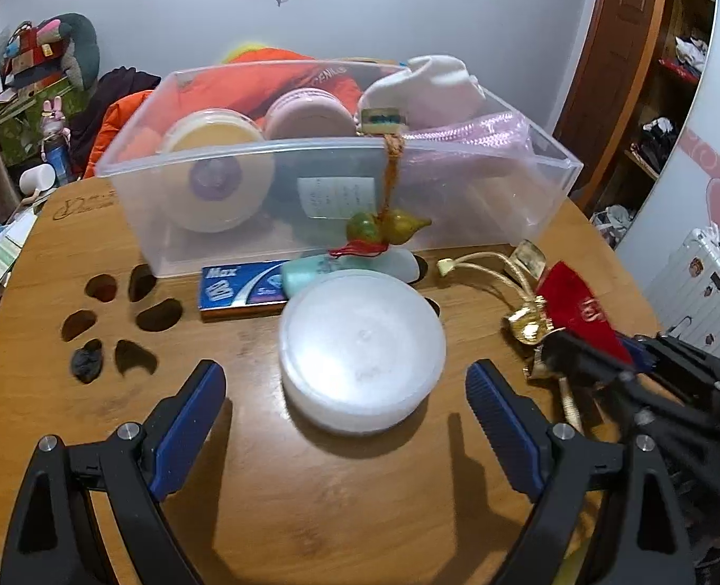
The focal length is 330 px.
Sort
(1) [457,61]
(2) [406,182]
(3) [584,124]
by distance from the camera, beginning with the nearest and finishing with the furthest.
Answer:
1. (2) [406,182]
2. (1) [457,61]
3. (3) [584,124]

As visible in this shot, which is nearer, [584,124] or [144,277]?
[144,277]

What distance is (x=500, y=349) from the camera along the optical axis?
0.512 ft

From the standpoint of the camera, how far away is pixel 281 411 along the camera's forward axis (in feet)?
0.404

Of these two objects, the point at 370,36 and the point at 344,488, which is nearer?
the point at 344,488

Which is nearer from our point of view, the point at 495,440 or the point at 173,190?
the point at 495,440

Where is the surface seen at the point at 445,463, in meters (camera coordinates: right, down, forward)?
(0.036, 0.071, 0.119)

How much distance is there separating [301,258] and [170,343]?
0.075 meters

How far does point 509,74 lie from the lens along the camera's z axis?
5.238ft

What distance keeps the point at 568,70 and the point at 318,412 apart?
264.1 cm

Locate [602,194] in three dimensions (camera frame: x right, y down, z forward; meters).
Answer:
(1.164, -0.444, 1.178)

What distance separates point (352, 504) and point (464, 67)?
0.256m

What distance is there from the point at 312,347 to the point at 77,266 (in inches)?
6.49

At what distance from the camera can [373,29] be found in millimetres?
1293

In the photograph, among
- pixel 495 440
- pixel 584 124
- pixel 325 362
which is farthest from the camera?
pixel 584 124

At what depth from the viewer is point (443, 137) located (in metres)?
0.152

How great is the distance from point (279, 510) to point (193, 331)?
88 millimetres

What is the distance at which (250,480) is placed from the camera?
0.104 meters

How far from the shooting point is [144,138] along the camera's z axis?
0.130 m

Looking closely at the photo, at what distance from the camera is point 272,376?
0.432 ft

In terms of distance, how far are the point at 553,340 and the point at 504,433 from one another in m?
0.073

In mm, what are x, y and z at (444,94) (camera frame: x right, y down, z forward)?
(56, -127, 177)

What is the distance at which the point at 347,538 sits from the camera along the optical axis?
0.314ft
